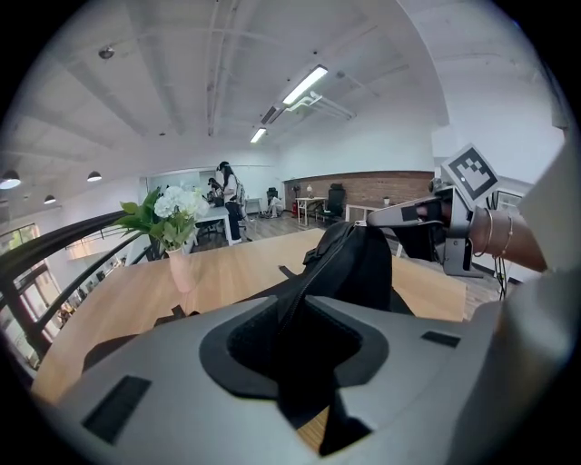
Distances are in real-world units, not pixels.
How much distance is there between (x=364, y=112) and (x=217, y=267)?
142.96 inches

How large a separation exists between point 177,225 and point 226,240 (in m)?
2.834

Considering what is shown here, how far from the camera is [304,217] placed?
3845 millimetres

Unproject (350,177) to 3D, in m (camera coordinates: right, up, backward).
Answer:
(1.402, 1.256, -2.946)

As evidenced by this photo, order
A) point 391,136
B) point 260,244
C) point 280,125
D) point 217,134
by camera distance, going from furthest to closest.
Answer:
point 217,134 → point 280,125 → point 391,136 → point 260,244

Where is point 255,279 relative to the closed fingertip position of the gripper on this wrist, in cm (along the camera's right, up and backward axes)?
(-11.4, -9.2, -28.3)

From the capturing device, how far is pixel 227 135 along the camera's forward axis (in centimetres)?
435.6

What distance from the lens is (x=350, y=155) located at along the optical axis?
2741 mm

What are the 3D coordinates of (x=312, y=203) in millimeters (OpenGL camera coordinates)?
(611, 764, -3773)

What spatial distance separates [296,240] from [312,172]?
368.4cm

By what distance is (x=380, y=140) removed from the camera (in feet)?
6.883

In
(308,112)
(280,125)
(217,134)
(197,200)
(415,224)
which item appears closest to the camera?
(415,224)

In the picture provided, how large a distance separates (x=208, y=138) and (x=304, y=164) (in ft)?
12.373

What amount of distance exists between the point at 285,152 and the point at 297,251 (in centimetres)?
519.5

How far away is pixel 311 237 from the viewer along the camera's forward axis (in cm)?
71.2

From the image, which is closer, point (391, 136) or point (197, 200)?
point (197, 200)

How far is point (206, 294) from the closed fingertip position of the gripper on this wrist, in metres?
0.336

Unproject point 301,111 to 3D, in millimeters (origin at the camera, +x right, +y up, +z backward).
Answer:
(273, 3001, -2784)

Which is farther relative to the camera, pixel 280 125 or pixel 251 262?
pixel 280 125

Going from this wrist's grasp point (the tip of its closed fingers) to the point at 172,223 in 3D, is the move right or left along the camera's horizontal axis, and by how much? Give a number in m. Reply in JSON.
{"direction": "left", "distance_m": 0.284}

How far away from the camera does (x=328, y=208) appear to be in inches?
133.68

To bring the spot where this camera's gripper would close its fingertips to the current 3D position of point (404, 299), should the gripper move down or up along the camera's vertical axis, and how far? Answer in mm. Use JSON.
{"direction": "down", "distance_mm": 116}

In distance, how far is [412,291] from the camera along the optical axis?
11.05 inches

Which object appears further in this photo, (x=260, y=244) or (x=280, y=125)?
(x=280, y=125)

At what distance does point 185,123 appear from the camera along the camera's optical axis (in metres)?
3.006

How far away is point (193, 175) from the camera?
4.278m

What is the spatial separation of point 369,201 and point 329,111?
212.8 centimetres
